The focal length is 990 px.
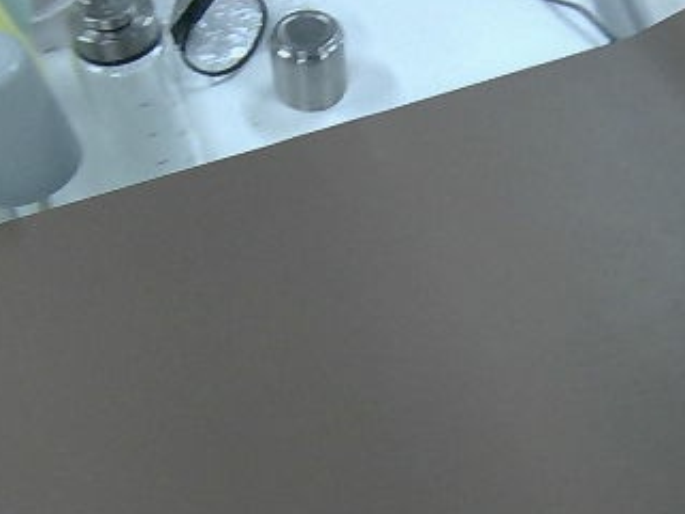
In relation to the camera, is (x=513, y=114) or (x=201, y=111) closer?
(x=513, y=114)

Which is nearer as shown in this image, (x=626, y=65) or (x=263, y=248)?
(x=263, y=248)

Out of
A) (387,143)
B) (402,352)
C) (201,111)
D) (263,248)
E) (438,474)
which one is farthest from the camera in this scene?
(201,111)

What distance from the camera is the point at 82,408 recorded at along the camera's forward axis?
0.51 m

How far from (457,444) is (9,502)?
0.22m

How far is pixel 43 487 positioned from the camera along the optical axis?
487 millimetres

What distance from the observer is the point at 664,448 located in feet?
1.56

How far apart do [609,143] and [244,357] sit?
0.26 metres

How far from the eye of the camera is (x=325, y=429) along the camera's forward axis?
49.5 centimetres

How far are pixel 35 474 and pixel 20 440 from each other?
2.2cm

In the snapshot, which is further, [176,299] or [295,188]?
[295,188]

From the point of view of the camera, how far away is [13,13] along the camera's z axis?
674 mm

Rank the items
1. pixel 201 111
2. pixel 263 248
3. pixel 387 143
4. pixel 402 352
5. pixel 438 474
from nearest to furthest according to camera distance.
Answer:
pixel 438 474, pixel 402 352, pixel 263 248, pixel 387 143, pixel 201 111

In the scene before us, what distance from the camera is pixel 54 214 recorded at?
0.59 m

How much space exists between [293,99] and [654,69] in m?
0.28

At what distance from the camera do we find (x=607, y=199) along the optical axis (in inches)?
22.60

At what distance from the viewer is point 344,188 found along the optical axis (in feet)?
1.94

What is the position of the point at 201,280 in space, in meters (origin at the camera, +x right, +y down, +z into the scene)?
(-0.077, 0.013, 0.556)

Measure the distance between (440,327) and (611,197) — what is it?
136 mm

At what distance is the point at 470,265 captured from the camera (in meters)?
0.55

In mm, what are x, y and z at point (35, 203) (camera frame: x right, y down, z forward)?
(-185, -31, 626)

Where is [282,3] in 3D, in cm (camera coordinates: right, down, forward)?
(-4.9, -21.3, 86.5)
